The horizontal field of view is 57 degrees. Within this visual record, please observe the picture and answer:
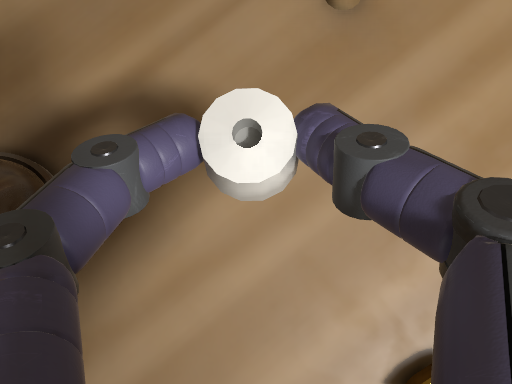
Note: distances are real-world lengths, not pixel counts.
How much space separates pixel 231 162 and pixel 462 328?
0.070 metres

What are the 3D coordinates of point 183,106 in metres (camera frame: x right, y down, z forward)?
(-0.040, -0.047, 0.261)

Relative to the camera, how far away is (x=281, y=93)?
0.260 metres

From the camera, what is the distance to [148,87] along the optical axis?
0.862 feet

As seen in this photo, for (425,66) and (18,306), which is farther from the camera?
(425,66)

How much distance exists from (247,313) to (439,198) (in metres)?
0.166

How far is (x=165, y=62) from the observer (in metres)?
0.265

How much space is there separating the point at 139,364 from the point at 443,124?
202 mm

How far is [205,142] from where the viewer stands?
4.88 inches

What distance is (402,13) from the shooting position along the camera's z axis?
10.43 inches

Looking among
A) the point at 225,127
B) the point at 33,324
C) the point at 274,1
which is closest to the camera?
the point at 33,324

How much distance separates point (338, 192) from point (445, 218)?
29mm

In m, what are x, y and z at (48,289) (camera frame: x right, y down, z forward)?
(-0.035, 0.017, 0.081)

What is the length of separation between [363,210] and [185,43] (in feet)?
0.625

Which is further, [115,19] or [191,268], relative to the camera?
[115,19]

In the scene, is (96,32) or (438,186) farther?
(96,32)

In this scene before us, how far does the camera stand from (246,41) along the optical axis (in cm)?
26.5

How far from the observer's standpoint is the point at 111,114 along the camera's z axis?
26.1 cm

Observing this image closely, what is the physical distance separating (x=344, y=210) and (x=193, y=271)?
0.479ft

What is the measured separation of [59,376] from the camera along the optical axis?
0.068 meters

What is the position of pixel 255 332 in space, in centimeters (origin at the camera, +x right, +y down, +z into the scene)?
(0.0, 7.1, 24.1)

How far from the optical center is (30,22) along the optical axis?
271 millimetres

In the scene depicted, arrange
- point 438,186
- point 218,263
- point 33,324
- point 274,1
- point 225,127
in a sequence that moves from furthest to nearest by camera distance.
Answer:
1. point 274,1
2. point 218,263
3. point 225,127
4. point 438,186
5. point 33,324
